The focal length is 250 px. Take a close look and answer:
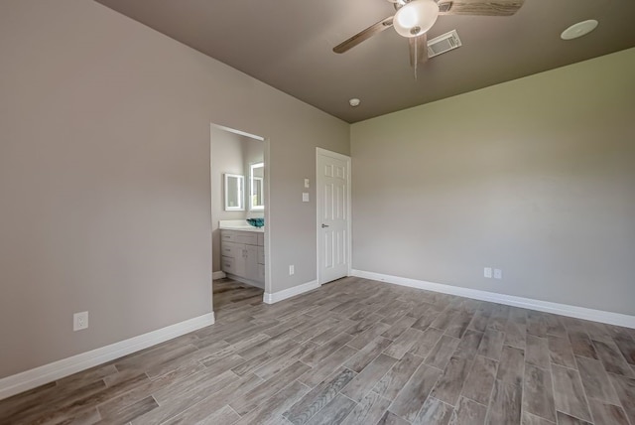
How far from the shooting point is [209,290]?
105 inches

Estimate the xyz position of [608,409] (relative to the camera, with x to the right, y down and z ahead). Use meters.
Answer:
(1.73, 1.17, 1.50)

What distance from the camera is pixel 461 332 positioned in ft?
8.13

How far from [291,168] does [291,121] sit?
2.15 ft

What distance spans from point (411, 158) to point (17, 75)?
164 inches

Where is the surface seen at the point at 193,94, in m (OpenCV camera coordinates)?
(-1.24, -1.18, 2.53)

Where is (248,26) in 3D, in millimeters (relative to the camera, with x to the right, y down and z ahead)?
(-599, -1615, 2193)

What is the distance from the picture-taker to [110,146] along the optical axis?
2.04 m

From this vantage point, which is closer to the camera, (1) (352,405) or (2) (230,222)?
(1) (352,405)

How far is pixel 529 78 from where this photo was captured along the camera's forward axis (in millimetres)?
3029

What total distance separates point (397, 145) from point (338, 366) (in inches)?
133

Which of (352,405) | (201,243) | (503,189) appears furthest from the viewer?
(503,189)

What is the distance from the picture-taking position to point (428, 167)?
3.82 metres

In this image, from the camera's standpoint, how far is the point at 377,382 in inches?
69.2

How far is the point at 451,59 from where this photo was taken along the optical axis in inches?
105

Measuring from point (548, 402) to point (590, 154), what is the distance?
8.65 ft

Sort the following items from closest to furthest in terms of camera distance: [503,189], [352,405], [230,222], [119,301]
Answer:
[352,405] → [119,301] → [503,189] → [230,222]

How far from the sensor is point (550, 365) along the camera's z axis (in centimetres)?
194

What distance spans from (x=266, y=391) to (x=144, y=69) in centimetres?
277

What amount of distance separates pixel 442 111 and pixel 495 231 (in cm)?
183

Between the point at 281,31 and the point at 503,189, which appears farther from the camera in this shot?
the point at 503,189

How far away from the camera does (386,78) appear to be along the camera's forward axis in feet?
10.1

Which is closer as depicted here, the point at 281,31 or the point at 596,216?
the point at 281,31
